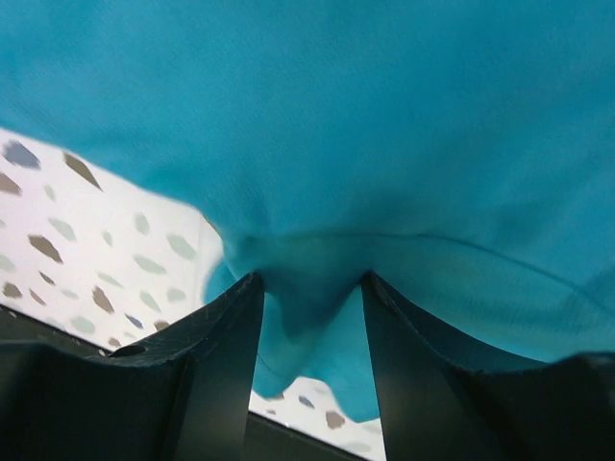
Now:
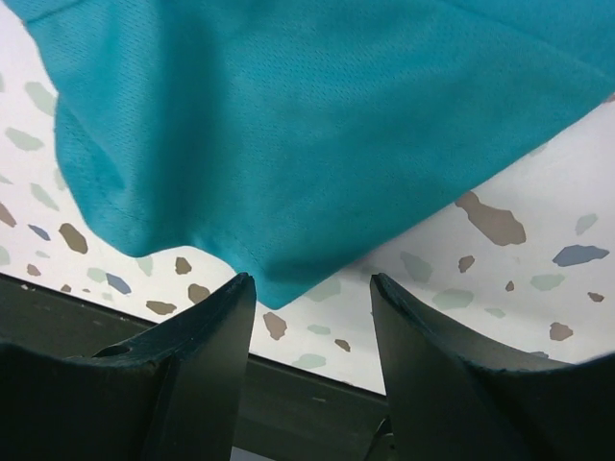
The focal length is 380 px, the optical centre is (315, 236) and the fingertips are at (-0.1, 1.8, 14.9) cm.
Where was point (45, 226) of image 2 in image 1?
[142, 318]
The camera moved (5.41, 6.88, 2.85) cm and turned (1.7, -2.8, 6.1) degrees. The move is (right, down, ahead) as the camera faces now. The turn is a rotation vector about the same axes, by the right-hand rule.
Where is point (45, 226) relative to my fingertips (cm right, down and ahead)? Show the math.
Match in image 1: (142, 318)
Lens distortion: small
With the camera's turn undone = (142, 318) rotated by (-1.7, 2.8, -6.1) degrees = (173, 345)
Shift in x = 173 - 45 = 128 px
Pixels from centre = 173 - 315 = -142 px
Depth = (focal length × move right - pixels from centre × move ahead) / shift = (380 × 5.41 - (-142) × 2.85) / 128 = (2055.8 - (-404.7)) / 128 = 2460.5 / 128 = 19.2 cm
Right of the camera ≈ -13.9 cm
Down from the camera ≈ -0.5 cm
Offset = (right, down, depth) - fingertips = (-13.9, -0.5, 19.2) - (-0.1, 1.8, 14.9) = (-13.8, -2.3, 4.3) cm
Between the fingers? no
